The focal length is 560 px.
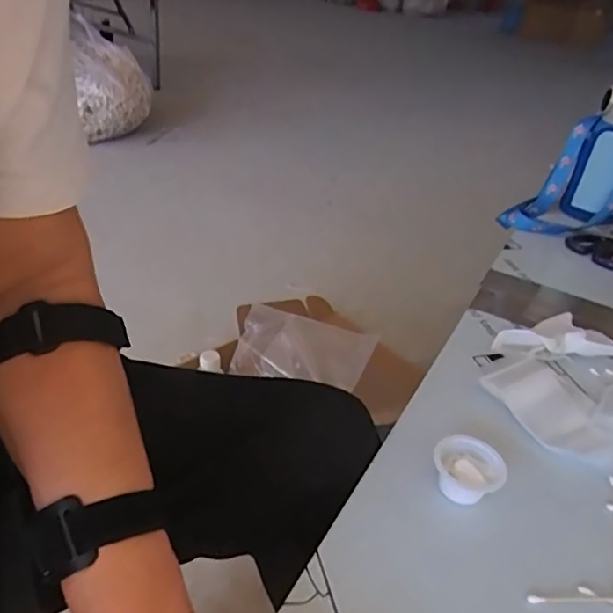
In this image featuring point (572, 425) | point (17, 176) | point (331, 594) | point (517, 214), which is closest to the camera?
point (17, 176)

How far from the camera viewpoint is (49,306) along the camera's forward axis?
0.30m

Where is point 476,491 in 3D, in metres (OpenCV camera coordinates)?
(0.125, 0.136, 0.414)

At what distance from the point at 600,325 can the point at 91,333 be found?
1.845ft

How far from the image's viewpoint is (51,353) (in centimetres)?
29.2

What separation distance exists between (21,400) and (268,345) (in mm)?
839

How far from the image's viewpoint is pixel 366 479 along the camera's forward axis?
437 mm

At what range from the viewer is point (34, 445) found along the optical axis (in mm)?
289

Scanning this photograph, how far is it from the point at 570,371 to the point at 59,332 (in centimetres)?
49.7

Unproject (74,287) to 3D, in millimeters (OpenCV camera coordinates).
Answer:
(-128, -11, 311)

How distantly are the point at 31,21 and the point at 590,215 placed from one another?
90.1cm

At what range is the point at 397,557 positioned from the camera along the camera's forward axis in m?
0.39

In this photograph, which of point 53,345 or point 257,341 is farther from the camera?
point 257,341

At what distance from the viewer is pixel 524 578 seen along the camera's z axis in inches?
15.01

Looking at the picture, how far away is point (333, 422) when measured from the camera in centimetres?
48.5

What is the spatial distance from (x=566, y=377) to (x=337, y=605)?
1.135ft

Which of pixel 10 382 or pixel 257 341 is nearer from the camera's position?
pixel 10 382

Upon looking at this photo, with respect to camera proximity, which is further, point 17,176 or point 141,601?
point 141,601

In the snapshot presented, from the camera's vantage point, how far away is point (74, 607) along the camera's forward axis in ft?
0.89

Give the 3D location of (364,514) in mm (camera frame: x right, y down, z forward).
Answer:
(42, 152, 411)

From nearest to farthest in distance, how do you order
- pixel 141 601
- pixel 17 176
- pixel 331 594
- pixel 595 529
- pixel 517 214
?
pixel 17 176
pixel 141 601
pixel 331 594
pixel 595 529
pixel 517 214

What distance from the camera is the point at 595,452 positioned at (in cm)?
48.2
